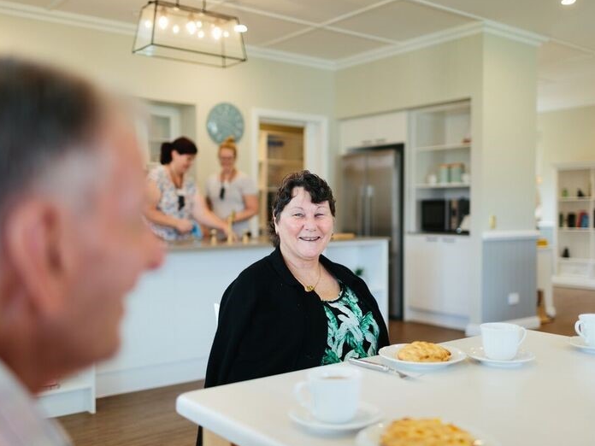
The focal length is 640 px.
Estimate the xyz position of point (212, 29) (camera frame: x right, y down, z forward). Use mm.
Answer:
(-575, -1310, 4331)

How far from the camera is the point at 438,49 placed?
5923 mm

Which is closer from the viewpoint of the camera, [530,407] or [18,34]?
[530,407]

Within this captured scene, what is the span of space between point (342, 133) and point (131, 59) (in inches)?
97.1

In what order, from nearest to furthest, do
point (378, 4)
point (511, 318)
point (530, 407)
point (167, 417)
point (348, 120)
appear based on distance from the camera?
point (530, 407), point (167, 417), point (378, 4), point (511, 318), point (348, 120)

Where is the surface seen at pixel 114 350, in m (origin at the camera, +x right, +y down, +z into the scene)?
(-0.14, 0.10, 0.49)

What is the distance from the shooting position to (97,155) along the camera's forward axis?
453 mm

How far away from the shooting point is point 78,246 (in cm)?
43

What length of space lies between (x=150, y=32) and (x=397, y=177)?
313 cm

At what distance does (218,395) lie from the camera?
4.28ft

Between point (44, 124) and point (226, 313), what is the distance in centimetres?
142

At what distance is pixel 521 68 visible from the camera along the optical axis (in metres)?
5.87

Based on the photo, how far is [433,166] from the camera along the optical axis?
655cm

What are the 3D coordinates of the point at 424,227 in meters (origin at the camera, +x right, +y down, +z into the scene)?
(1.29, 0.05, 6.44)

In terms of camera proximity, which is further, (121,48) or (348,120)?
(348,120)

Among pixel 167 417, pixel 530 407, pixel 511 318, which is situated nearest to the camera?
pixel 530 407

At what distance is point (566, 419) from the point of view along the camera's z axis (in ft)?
3.82

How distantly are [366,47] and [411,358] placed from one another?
207 inches

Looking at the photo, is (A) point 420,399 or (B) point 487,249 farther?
(B) point 487,249

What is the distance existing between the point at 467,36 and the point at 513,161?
1.22 meters

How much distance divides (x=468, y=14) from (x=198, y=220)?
2779 mm

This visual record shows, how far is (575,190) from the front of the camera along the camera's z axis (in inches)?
378

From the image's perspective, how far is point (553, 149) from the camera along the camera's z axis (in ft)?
32.4
